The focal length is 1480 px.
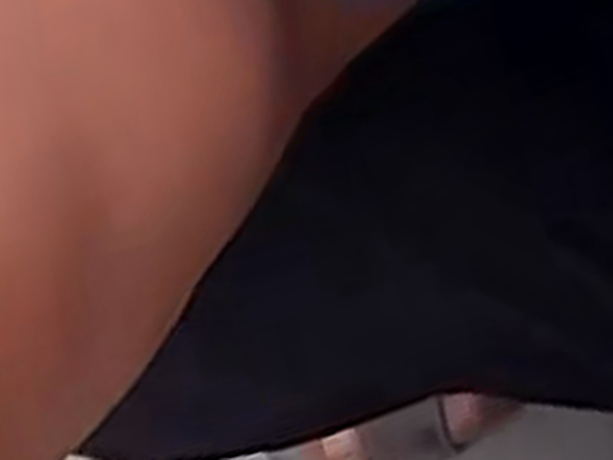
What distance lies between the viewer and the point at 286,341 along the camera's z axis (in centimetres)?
43.1

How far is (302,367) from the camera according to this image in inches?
17.15

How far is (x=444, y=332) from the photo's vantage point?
1.479ft

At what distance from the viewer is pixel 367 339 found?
1.449 ft

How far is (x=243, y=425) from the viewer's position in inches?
17.27

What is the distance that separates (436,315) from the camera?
44.7 cm

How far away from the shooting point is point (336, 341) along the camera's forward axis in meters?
0.44

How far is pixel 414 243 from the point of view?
1.427ft

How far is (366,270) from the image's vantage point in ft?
1.42
